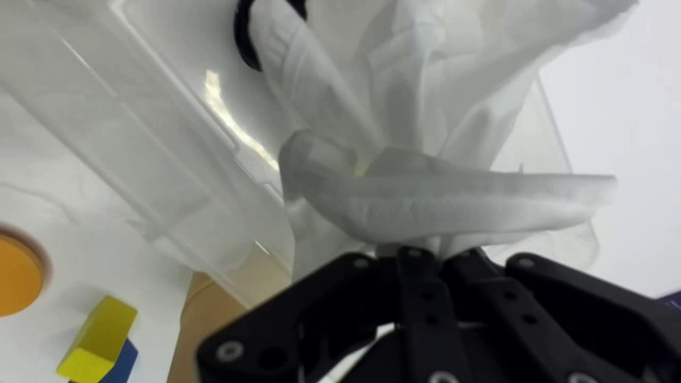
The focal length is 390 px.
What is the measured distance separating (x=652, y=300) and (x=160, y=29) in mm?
287

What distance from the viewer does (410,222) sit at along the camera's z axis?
0.123 metres

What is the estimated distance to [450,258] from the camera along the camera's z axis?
126 mm

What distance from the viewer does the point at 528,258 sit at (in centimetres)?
12.2

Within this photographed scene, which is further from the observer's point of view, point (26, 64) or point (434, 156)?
point (26, 64)

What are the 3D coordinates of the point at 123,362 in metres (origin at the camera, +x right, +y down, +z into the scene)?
(-0.189, 0.146, 0.336)

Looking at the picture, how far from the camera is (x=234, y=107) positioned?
0.286 metres

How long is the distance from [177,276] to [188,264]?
0.016 meters

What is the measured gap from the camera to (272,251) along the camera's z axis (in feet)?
1.110

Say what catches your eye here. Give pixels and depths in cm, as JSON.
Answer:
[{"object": "crumpled white wipe", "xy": [452, 207], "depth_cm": 12.1}]

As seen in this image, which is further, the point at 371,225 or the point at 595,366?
the point at 371,225

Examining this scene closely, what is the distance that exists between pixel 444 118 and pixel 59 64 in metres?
0.253

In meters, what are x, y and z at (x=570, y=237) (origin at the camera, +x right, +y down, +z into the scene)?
(0.240, 0.047, 0.412)

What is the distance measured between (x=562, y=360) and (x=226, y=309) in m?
0.234

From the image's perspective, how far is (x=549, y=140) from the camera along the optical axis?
359 millimetres

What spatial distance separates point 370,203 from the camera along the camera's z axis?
4.89 inches

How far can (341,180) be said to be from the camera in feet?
0.420

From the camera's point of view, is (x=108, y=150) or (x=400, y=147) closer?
(x=400, y=147)
